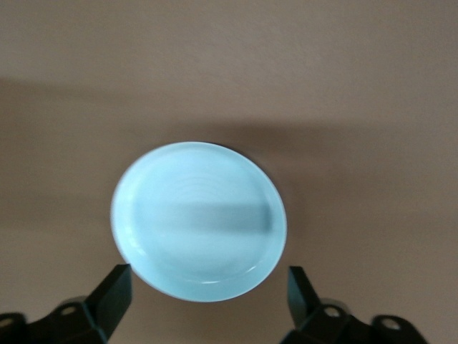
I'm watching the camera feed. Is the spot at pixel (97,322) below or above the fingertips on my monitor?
In the frame, the spot at pixel (97,322) is below the fingertips.

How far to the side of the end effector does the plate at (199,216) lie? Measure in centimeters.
Estimate: 2.2 cm left.

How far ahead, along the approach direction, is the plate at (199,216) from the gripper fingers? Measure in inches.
The plate at (199,216) is 5.3 in ahead.

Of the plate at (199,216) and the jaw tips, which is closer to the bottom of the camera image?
The jaw tips are nearer the bottom of the camera image than the plate at (199,216).

